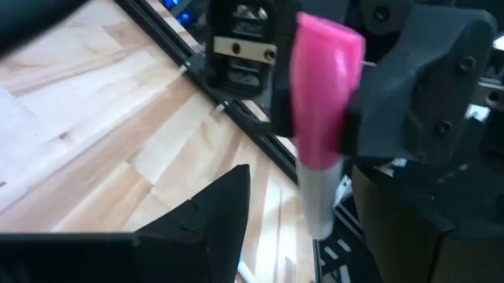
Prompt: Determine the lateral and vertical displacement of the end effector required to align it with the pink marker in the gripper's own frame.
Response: 0 mm to the right, 52 mm up

